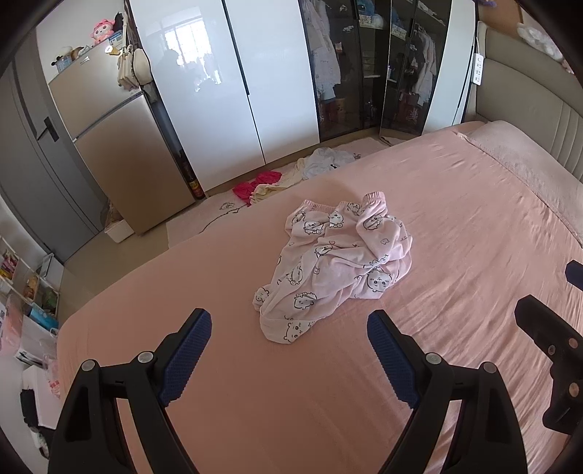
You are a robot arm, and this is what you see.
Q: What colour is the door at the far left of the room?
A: The door is grey.
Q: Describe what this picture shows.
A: A black robotic gripper is held over a bed with a pink sheet and a crumpled, cartoon-patterned garment on it, in a room with a wardrobe and a fridge.
Q: How much distance separates the camera from the wardrobe at x=237, y=80?
A: 92.5 centimetres
Q: I want to know how far the fridge at x=124, y=153 is from the camera.
A: 89.4 centimetres
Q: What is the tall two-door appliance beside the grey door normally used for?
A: Keeping food cold
